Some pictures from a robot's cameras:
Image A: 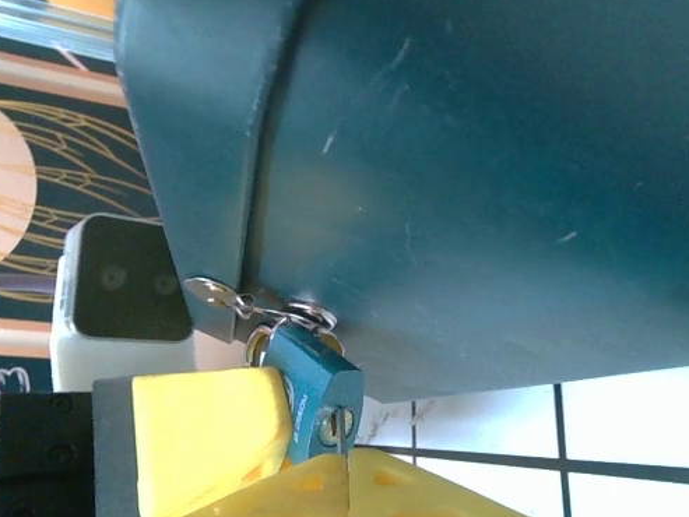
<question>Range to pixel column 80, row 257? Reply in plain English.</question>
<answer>The z-distance from the camera to pixel column 80, row 257 is 7 inches.</answer>
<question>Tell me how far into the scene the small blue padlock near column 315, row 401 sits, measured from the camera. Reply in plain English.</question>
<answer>Looking through the camera, the small blue padlock near column 315, row 401 is about 4 inches away.</answer>
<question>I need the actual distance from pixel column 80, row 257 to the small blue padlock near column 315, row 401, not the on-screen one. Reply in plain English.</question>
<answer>Straight-line distance, pixel column 80, row 257 to the small blue padlock near column 315, row 401: 4 inches.</answer>
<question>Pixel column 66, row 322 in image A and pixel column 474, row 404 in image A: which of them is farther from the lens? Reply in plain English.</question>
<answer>Of pixel column 66, row 322 in image A and pixel column 474, row 404 in image A, the more distant from the viewpoint is pixel column 474, row 404 in image A.</answer>
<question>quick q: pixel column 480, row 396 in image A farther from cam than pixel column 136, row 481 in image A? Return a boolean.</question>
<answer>True</answer>
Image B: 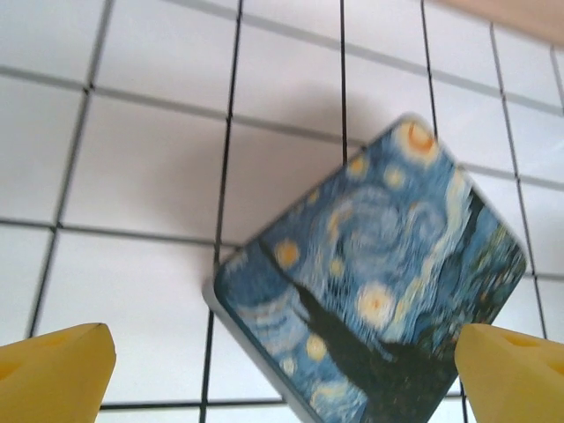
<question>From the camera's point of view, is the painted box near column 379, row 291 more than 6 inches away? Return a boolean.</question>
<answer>True</answer>
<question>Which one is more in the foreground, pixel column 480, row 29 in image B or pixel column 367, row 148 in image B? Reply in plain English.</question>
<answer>Between pixel column 367, row 148 in image B and pixel column 480, row 29 in image B, the nearer to the camera turns out to be pixel column 367, row 148 in image B.</answer>
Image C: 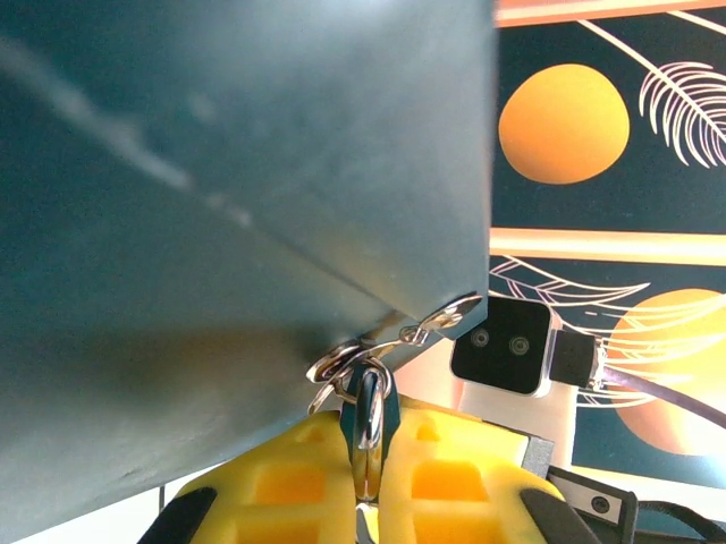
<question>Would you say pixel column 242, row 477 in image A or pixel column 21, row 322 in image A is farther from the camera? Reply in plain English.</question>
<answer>Between pixel column 242, row 477 in image A and pixel column 21, row 322 in image A, the one lying at greater depth is pixel column 21, row 322 in image A.</answer>
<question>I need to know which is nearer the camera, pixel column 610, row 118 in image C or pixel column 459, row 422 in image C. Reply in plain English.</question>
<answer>Comparing how far pixel column 610, row 118 in image C and pixel column 459, row 422 in image C are from the camera, the nearer is pixel column 459, row 422 in image C.</answer>
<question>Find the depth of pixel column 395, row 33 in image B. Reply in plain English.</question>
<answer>The camera sees pixel column 395, row 33 in image B at a depth of 14 inches.</answer>
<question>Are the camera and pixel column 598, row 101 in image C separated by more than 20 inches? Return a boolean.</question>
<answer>True</answer>
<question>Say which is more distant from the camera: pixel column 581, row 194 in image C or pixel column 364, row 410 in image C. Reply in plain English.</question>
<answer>Comparing pixel column 364, row 410 in image C and pixel column 581, row 194 in image C, the more distant object is pixel column 581, row 194 in image C.</answer>
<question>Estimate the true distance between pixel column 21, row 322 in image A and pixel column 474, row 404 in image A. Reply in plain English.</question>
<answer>A string stretched from pixel column 21, row 322 in image A to pixel column 474, row 404 in image A would measure 24 inches.</answer>
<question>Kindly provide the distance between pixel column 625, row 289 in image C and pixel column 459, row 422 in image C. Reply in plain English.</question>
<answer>Between pixel column 625, row 289 in image C and pixel column 459, row 422 in image C, the distance is 25 inches.</answer>
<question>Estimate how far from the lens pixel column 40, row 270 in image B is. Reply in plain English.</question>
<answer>Measured from the camera, pixel column 40, row 270 in image B is 8 inches away.</answer>
